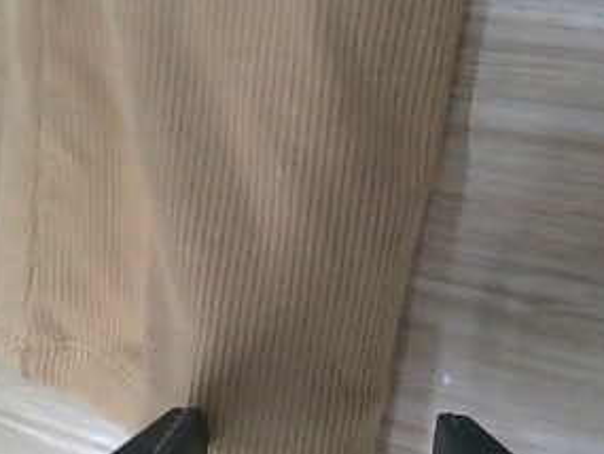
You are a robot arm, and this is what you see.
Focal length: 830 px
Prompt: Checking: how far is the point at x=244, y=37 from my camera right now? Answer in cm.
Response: 14.5 cm

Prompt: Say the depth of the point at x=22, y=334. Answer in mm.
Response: 195 mm

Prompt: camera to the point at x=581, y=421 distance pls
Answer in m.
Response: 0.148 m

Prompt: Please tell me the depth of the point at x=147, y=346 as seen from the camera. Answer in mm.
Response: 178 mm

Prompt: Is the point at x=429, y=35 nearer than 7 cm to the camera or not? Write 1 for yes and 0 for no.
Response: 0

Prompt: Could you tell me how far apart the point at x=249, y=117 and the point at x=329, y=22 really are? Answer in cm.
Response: 2.1 cm

